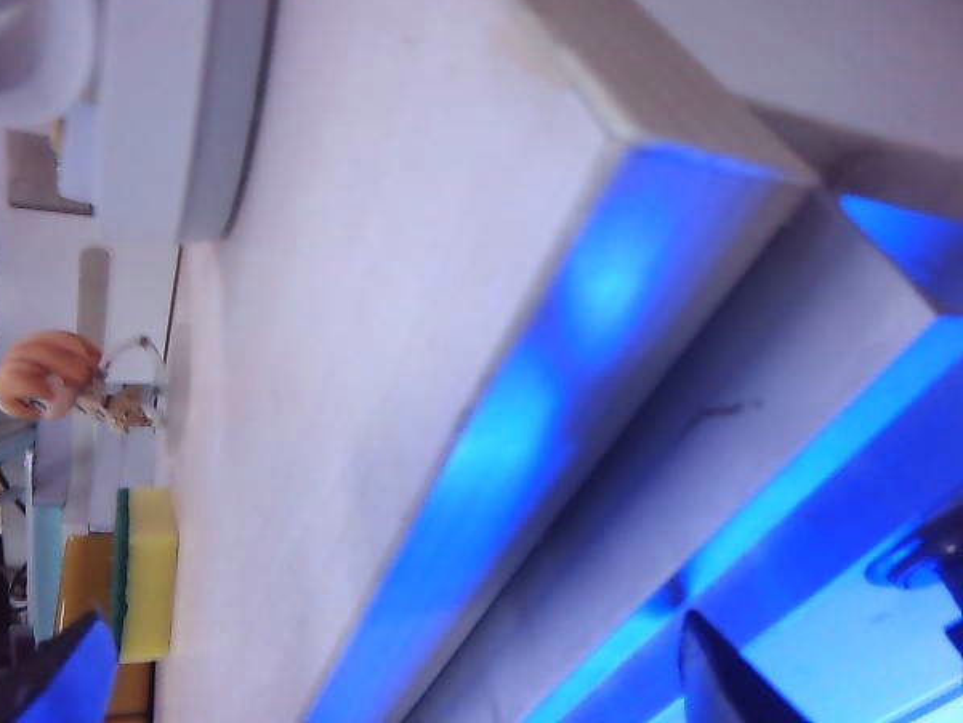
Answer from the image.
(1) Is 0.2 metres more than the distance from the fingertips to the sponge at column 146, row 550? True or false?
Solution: False.
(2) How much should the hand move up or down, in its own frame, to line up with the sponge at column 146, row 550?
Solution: 0.227 metres down.
